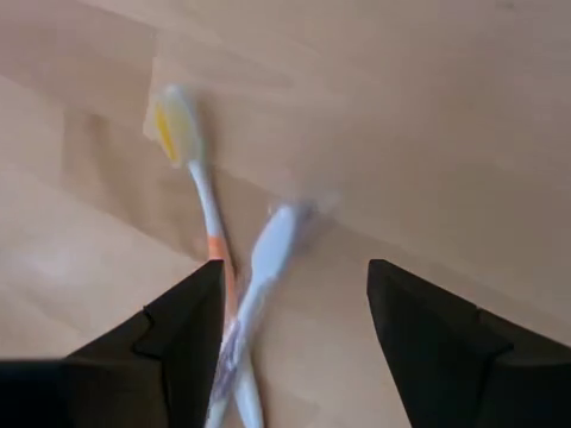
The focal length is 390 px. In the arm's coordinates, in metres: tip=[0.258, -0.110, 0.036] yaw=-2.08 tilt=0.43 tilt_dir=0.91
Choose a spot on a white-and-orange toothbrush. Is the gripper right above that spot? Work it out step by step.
White-and-orange toothbrush: pixel (180, 134)
Spot straight below the gripper: (339, 229)
Error right in the image ≈ -0.070 m
Error up in the image ≈ 0.032 m
Image right, in the arm's axes = (cos(yaw), sin(yaw)) = (cos(-2.08), sin(-2.08)) = (-0.487, -0.873)
Image up, in the arm's axes = (-sin(yaw), cos(yaw)) = (0.873, -0.487)
Move = error right · image right + error up · image up = -0.070 · (-0.487, -0.873) + 0.032 · (0.873, -0.487) = (0.062, 0.046) m
Target = tip + move = (0.258, -0.110) + (0.062, 0.046) = (0.320, -0.064) m
Distance to move = √(0.062² + 0.046²) = 0.077 m
Lined up (within 0.02 m)? 0.077 ≥ 0.02, so no
